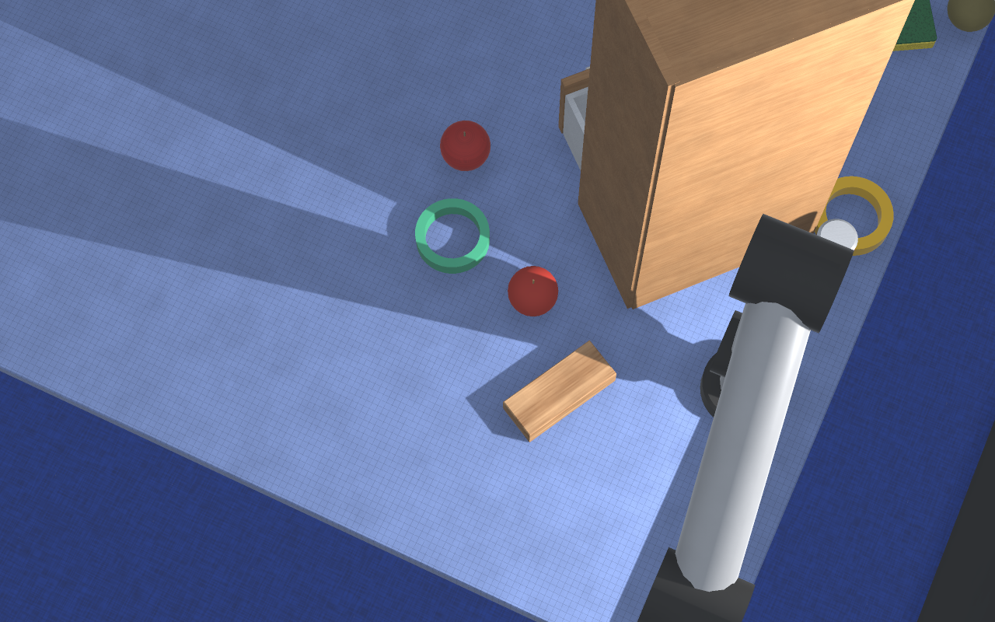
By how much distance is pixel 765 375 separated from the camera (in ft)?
5.16

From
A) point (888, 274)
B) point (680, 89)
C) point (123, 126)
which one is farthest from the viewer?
point (888, 274)

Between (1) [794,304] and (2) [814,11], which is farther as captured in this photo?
(2) [814,11]

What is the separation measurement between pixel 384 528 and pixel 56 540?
111.1 centimetres

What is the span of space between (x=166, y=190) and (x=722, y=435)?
1070mm

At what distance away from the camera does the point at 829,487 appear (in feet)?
10.22

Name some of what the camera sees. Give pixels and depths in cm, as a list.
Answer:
- block [559,391]: 223.4 cm

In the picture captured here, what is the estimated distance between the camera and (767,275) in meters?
1.55

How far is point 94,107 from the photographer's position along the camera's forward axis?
2.42m

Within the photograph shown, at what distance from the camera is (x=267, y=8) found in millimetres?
2471

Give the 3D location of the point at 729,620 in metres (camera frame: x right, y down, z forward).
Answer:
(0.219, 0.293, 1.604)

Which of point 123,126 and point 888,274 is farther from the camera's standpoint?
point 888,274

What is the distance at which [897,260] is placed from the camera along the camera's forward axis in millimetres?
3265

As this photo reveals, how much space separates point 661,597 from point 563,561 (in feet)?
1.91

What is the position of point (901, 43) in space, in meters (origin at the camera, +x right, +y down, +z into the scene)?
(0.575, -0.380, 2.417)

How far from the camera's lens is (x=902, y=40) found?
2414 mm

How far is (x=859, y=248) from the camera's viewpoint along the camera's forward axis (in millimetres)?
2309

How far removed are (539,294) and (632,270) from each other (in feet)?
0.46
